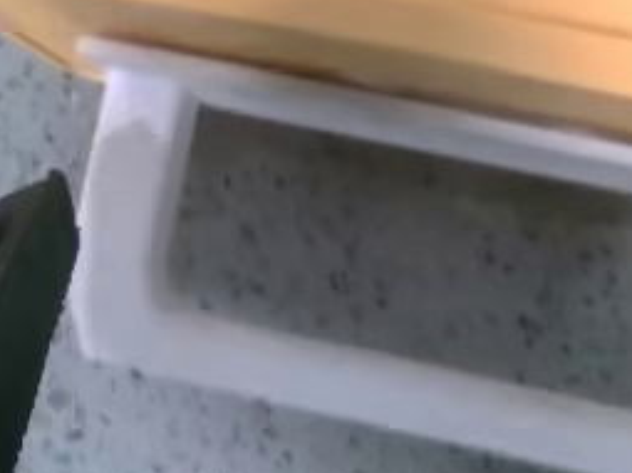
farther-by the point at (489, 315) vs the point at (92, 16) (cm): 6.0
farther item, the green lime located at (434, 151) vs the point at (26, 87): not in frame
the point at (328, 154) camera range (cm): 18.9
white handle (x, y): (434, 402)
